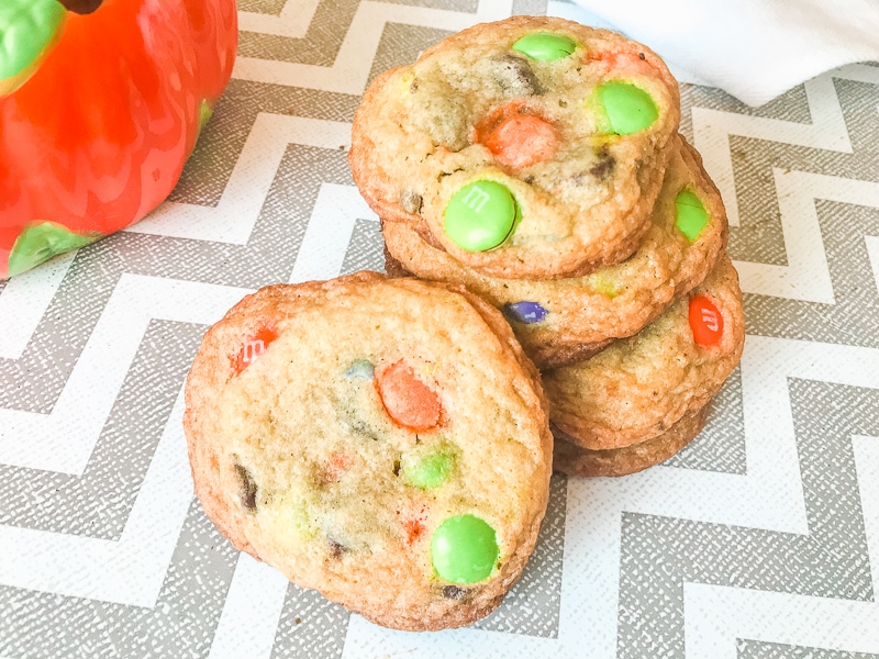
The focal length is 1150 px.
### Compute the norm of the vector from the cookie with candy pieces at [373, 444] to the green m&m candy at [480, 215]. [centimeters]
4.8 cm.

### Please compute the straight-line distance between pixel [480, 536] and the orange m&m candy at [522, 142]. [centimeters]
7.5 cm.

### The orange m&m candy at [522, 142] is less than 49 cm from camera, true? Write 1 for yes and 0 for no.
1

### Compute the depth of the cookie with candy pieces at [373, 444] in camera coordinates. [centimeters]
21.8 cm.

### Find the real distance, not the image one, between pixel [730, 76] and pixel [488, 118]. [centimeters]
12.7 cm.

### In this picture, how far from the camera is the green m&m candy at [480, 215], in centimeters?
21.4 cm.

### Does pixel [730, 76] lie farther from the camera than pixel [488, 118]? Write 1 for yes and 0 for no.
1

